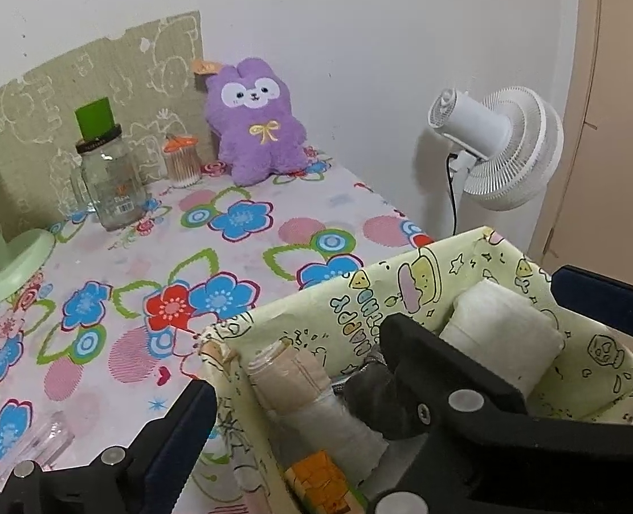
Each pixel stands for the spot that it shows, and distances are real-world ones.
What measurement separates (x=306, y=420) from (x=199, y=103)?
55.0 centimetres

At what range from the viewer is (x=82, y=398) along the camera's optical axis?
0.793 feet

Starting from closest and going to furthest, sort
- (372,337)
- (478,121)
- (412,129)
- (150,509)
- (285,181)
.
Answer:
1. (150,509)
2. (372,337)
3. (285,181)
4. (478,121)
5. (412,129)

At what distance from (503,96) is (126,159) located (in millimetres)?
723

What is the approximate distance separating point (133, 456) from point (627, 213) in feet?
3.944

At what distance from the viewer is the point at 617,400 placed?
5.06 inches

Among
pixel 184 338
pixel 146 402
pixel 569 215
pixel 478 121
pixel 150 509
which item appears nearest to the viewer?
pixel 150 509

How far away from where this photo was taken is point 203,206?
18.57 inches

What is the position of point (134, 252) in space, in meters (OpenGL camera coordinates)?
(-0.231, 0.010, -0.403)

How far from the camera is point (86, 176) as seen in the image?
40.1 centimetres

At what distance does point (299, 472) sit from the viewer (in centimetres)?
14.0

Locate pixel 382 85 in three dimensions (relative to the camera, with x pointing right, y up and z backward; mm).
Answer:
(131, 360, -660)

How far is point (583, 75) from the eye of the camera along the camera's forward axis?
72.7cm

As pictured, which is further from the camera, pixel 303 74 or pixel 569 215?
pixel 569 215

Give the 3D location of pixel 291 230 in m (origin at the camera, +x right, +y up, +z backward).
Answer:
(-0.029, 0.030, -0.402)

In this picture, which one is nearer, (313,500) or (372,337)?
(313,500)

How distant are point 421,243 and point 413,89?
49.2 centimetres

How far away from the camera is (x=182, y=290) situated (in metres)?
0.338

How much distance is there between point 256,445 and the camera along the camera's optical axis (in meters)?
0.133

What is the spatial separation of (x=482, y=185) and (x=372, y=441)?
62.1 cm

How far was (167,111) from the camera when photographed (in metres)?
0.526

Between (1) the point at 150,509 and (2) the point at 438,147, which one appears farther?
(2) the point at 438,147

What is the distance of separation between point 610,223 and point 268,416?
1.162 m
